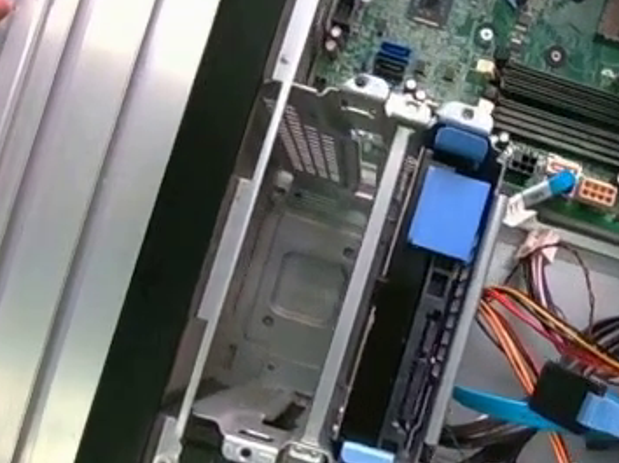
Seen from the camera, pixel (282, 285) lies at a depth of 38 centimetres.
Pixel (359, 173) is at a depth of 33 centimetres.
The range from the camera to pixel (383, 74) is 37 centimetres.
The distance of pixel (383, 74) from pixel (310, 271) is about 11 centimetres.
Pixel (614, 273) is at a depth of 36 centimetres.
